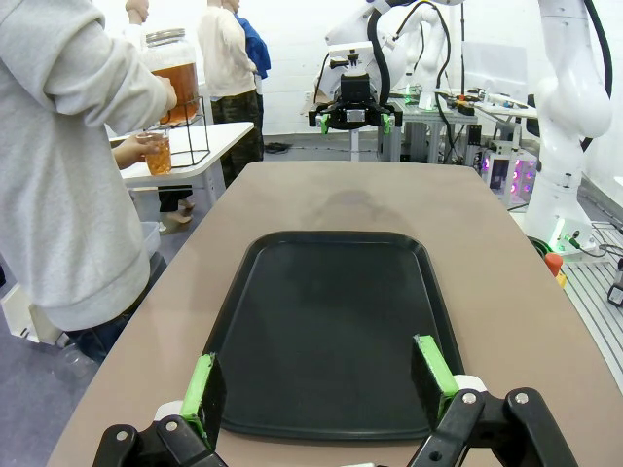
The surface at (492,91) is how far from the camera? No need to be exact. About 198 centimetres from the camera.
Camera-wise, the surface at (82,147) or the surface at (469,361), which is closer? The nearer one is the surface at (469,361).
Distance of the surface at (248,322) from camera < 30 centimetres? no
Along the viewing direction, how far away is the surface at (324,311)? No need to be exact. It's about 42 centimetres away.
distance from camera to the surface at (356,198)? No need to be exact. About 67 centimetres from the camera.
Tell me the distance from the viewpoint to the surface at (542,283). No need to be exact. I'd say 45 centimetres.
